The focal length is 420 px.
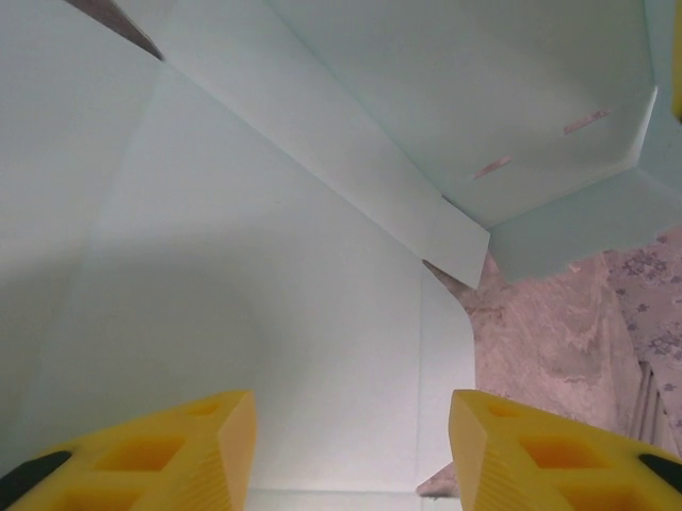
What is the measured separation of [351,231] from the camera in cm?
17.4

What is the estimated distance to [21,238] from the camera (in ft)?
0.299

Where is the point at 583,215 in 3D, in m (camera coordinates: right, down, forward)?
(0.130, -0.022, 0.227)

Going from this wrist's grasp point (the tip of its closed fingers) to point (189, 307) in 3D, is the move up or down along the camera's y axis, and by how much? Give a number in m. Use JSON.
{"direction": "up", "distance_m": 0.021}

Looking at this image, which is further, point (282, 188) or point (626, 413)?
point (626, 413)

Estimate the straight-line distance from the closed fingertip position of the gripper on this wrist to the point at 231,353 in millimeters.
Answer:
45

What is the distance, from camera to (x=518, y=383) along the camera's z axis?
0.258m

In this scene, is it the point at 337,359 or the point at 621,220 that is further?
the point at 621,220

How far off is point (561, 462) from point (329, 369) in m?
0.088

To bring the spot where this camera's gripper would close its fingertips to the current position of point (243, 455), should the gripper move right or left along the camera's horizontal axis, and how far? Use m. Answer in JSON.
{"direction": "left", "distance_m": 0.022}

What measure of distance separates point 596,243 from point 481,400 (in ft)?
0.600

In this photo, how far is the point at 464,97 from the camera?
17.5 centimetres

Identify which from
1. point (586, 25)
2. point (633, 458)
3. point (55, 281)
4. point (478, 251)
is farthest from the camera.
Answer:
point (478, 251)

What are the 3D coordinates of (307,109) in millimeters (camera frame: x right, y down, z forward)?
(-15, -57, 163)

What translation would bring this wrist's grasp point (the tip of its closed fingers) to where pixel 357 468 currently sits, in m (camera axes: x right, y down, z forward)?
(0.003, 0.040, 0.053)

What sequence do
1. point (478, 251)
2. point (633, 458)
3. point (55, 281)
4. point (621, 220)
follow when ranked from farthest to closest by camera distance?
point (478, 251) > point (621, 220) > point (55, 281) > point (633, 458)

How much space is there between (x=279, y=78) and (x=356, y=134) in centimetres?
4.1

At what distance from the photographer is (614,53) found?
0.509 ft

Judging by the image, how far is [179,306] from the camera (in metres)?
0.113

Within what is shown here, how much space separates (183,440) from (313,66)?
0.141 metres

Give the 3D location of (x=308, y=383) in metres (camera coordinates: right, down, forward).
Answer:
(-0.013, 0.043, 0.139)

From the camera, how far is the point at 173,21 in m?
0.132

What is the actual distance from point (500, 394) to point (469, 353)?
0.123ft

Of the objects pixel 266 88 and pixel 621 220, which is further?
pixel 621 220

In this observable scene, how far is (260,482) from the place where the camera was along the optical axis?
0.388 ft

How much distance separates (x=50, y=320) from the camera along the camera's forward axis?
91 mm

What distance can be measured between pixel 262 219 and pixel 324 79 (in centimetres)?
6.7
